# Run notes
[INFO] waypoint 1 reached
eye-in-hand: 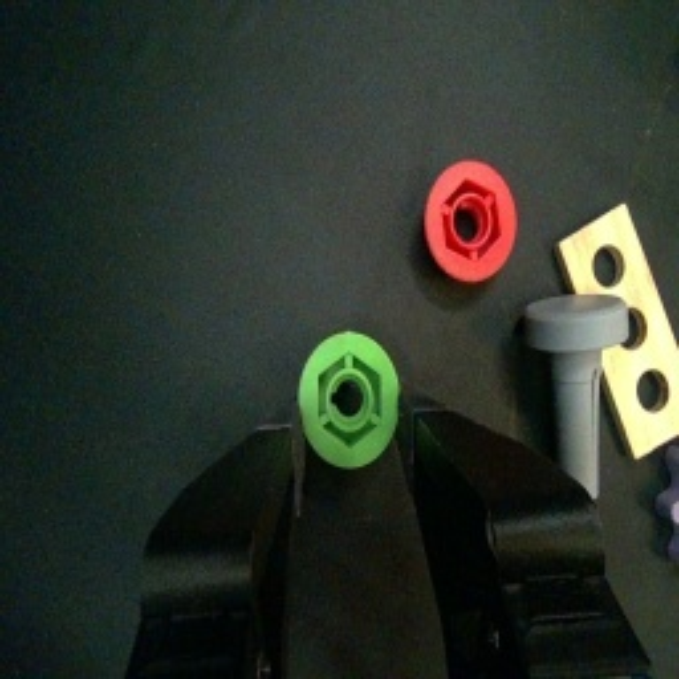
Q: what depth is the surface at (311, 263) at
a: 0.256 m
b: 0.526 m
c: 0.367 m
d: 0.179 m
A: d
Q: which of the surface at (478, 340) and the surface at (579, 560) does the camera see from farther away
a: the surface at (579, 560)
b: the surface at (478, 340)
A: b
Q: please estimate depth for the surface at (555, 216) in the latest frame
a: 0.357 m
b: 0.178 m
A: b
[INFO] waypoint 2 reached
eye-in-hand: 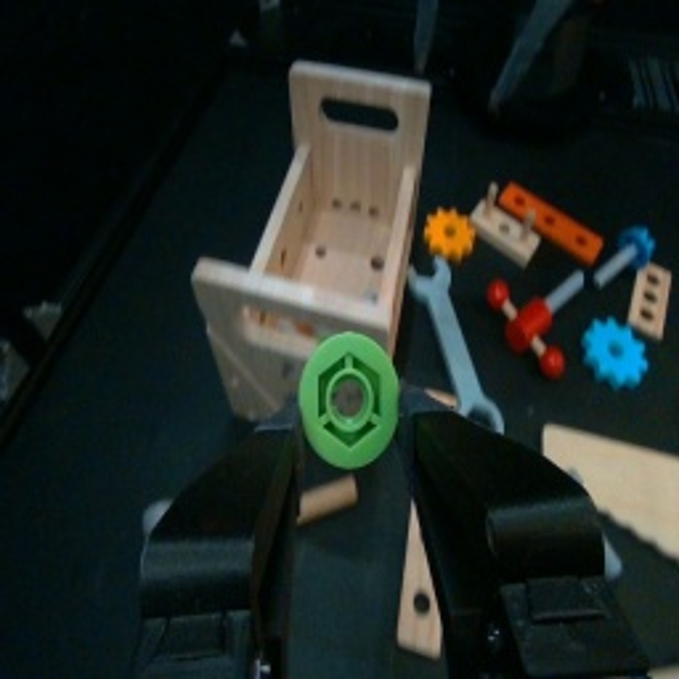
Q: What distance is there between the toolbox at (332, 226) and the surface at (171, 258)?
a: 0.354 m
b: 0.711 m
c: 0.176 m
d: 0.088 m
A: c
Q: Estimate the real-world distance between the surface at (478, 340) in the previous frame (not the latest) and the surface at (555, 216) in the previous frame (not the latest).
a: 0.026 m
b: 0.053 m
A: b
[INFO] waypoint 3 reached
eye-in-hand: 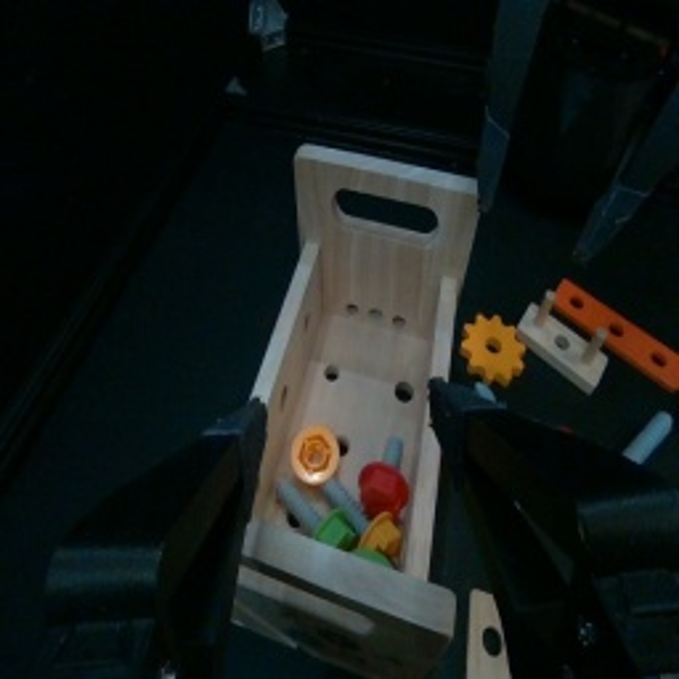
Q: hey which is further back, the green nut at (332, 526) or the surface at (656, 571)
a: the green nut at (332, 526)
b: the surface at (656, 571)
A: a
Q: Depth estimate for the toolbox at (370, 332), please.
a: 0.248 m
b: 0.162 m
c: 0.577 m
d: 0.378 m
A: d
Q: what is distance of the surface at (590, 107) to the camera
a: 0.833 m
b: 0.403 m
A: b
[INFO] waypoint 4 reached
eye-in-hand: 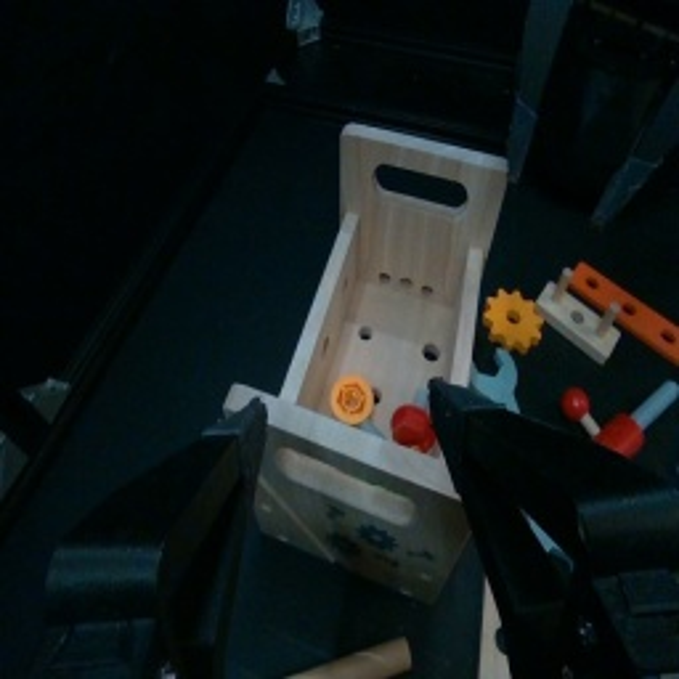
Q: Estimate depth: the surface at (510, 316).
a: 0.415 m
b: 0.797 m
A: a
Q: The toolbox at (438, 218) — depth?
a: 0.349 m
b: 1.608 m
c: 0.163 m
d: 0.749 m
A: a
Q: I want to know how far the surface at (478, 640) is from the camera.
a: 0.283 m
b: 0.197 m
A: a
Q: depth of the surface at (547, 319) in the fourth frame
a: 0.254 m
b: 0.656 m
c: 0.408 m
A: c
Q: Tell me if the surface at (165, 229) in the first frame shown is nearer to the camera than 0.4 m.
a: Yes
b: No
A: a
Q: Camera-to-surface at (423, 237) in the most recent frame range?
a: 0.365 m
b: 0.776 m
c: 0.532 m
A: a
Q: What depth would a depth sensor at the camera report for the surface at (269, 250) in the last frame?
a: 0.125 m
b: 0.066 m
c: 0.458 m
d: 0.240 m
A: c
